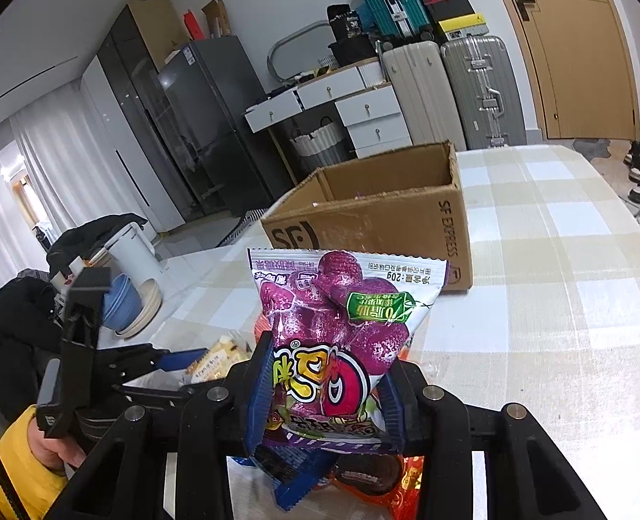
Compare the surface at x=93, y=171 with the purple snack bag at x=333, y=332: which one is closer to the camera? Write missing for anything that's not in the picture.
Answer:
purple snack bag at x=333, y=332
